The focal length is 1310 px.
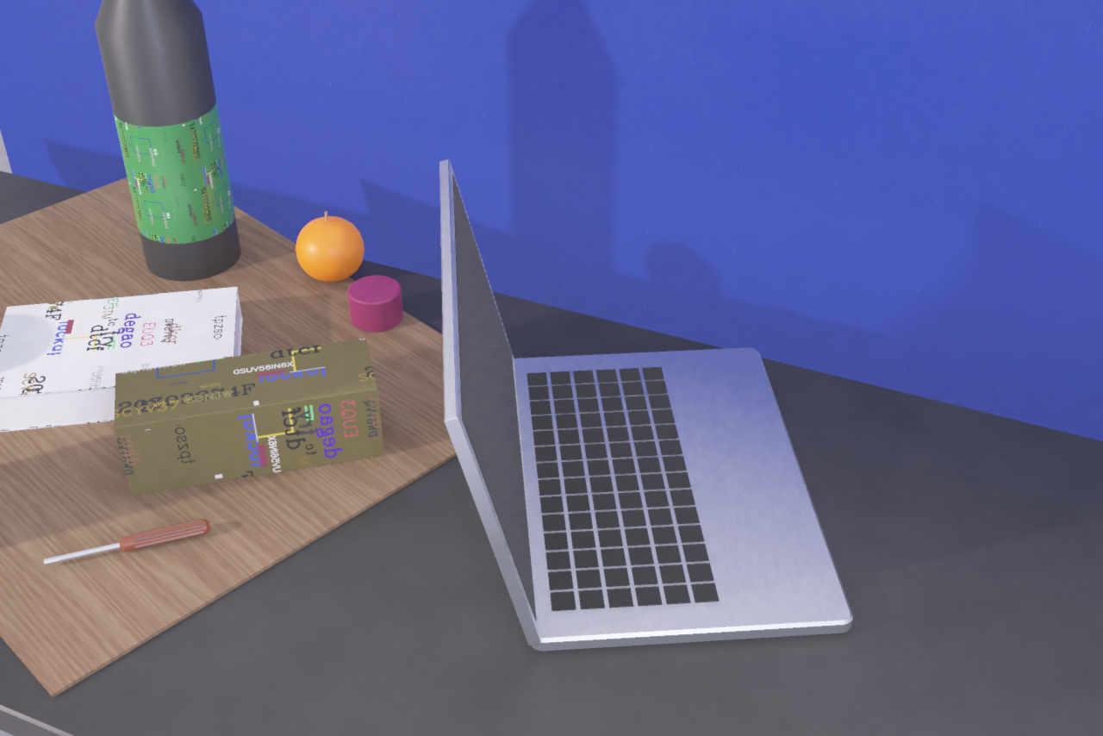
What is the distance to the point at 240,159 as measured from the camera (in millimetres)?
1633

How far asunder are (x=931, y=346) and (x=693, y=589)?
0.61 meters

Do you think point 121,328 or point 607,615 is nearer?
point 607,615

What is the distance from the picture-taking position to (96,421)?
1.03 meters

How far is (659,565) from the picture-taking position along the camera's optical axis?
0.89 meters

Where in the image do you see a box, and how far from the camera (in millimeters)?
(246,415), 946 millimeters

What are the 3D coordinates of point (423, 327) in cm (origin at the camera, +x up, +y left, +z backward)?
(3.5, 11.2, -113.9)

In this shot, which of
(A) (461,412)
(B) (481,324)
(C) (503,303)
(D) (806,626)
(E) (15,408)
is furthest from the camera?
(C) (503,303)

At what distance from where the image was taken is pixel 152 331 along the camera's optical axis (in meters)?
1.08

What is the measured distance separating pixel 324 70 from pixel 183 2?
1.391ft

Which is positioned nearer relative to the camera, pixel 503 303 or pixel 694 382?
pixel 694 382

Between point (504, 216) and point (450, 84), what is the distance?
165 mm

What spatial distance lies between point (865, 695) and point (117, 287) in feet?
2.48

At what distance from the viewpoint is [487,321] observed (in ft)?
3.16

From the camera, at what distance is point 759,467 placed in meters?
0.97

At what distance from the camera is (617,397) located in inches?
41.01

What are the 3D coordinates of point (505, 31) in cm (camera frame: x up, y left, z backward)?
(35.4, 4.9, -137.6)

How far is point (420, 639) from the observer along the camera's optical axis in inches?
33.61

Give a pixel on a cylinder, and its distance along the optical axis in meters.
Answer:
(375,303), 1.115 meters
